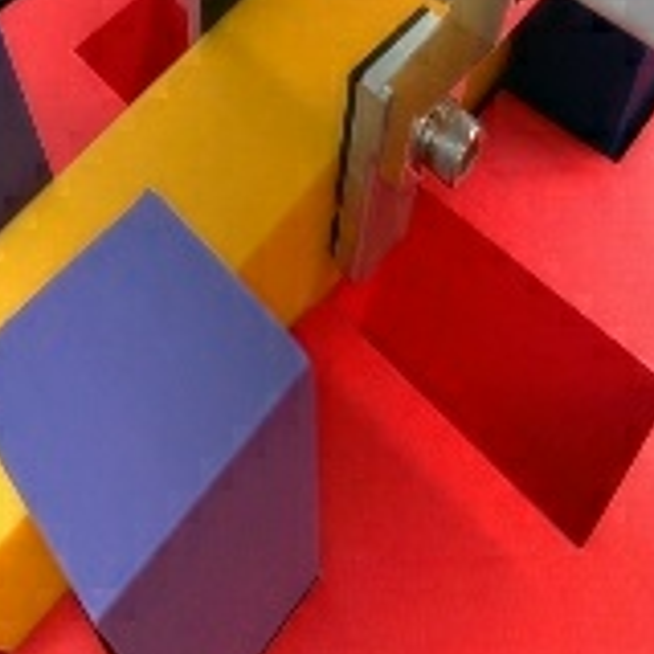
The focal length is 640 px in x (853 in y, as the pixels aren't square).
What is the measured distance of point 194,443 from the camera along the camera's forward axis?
2.63 inches

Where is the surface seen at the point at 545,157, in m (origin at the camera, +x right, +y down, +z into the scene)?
(0.052, -0.031, 0.159)

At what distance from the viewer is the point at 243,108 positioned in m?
0.121

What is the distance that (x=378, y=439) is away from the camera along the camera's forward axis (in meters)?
0.128

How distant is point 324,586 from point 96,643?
0.041 metres

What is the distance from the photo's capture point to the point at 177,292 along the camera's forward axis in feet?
0.248

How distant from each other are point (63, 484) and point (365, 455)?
71 millimetres

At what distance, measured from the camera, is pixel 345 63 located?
127 mm

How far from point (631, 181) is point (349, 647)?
104 mm

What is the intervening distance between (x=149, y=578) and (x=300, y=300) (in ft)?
0.245

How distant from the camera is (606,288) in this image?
0.468ft

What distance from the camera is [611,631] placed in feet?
0.369

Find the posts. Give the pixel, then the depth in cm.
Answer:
(153, 427), 6.8 cm

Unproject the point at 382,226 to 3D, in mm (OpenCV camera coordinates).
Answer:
(11, -15, 128)

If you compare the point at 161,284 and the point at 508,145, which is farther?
the point at 508,145

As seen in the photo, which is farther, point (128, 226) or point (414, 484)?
point (414, 484)

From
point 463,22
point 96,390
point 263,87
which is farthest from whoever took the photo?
point 263,87

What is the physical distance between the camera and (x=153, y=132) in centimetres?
11.8
